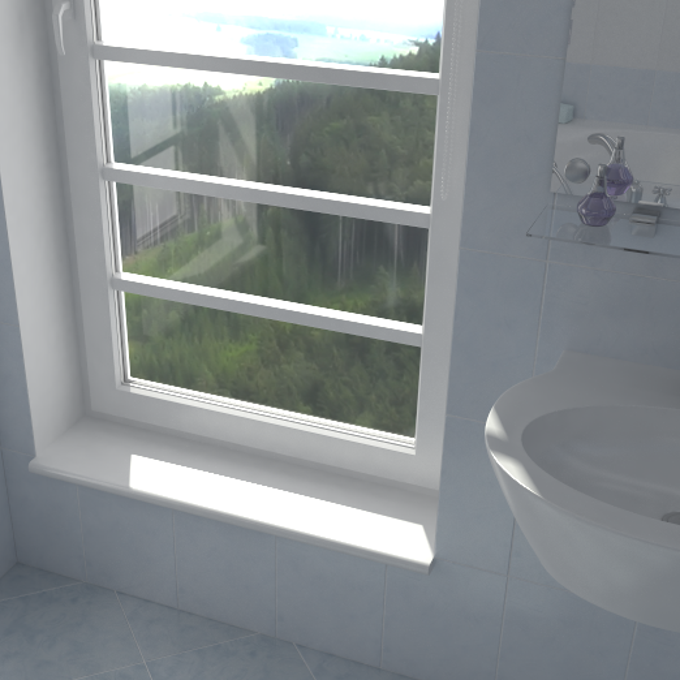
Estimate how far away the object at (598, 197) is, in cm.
177.9
